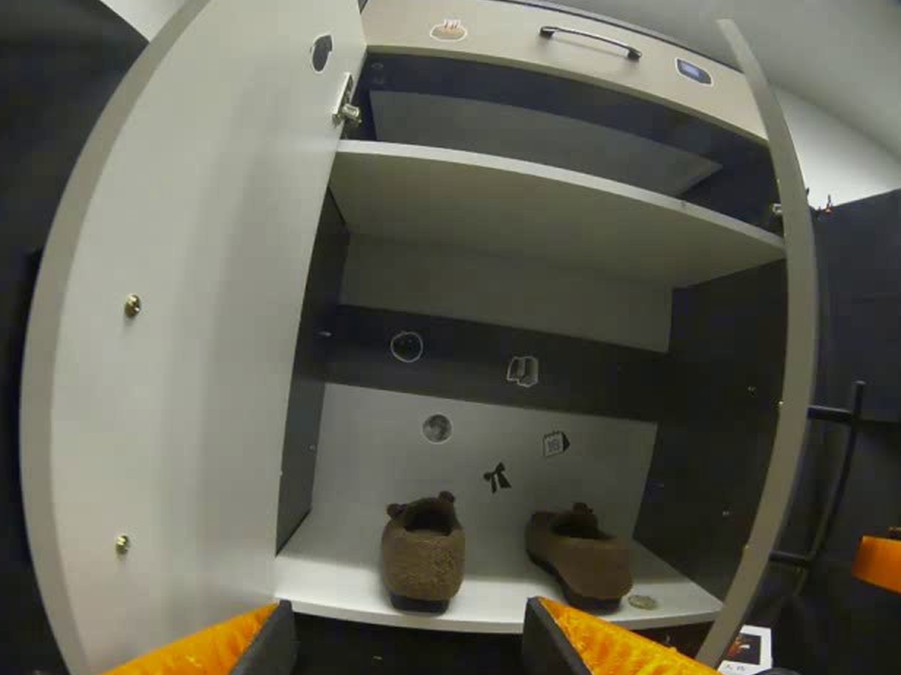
* **the brown shoe at 426,541_width:** 7.4 cm
